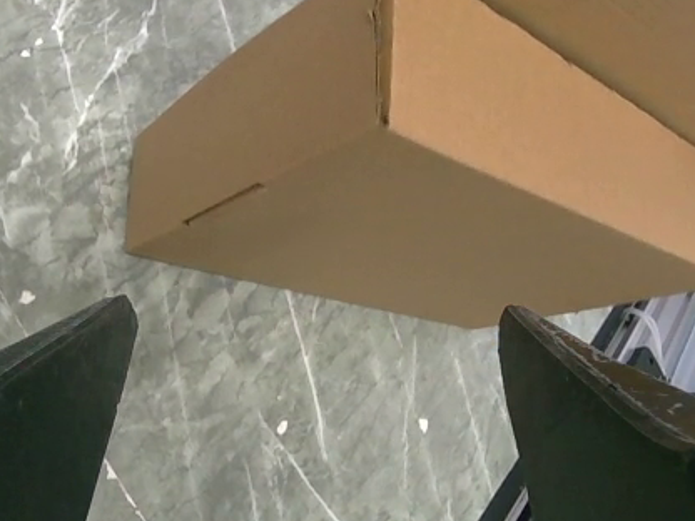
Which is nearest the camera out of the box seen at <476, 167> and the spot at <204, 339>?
the box seen at <476, 167>
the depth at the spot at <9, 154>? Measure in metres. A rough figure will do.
0.29 metres
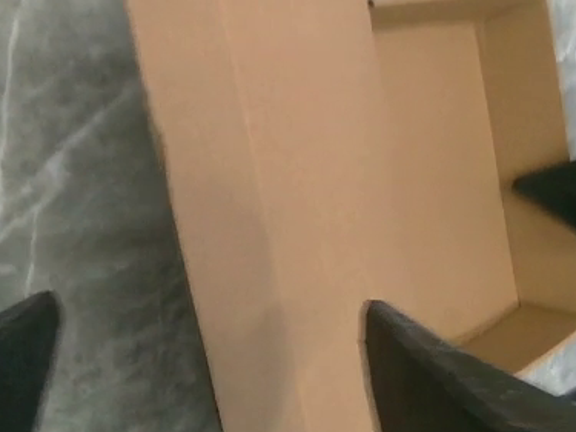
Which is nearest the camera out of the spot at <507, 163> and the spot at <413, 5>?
the spot at <413, 5>
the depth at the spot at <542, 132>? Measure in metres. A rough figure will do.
0.49 metres
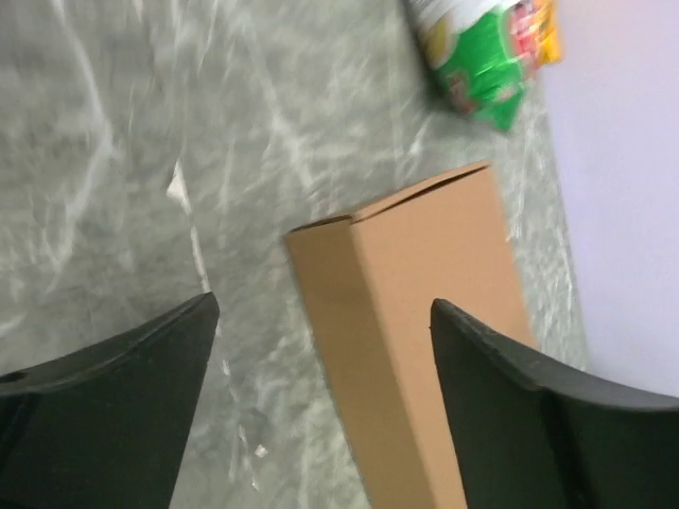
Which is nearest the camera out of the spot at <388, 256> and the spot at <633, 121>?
the spot at <388, 256>
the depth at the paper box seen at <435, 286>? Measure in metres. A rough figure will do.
0.28 metres
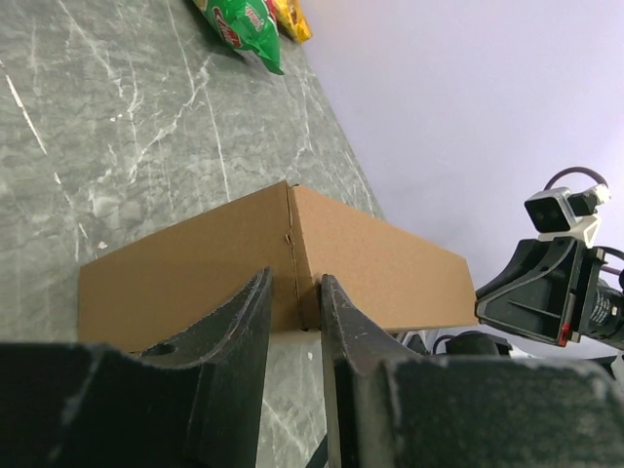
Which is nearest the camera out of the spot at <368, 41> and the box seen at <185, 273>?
the box seen at <185, 273>
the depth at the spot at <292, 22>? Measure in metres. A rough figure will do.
0.74 metres
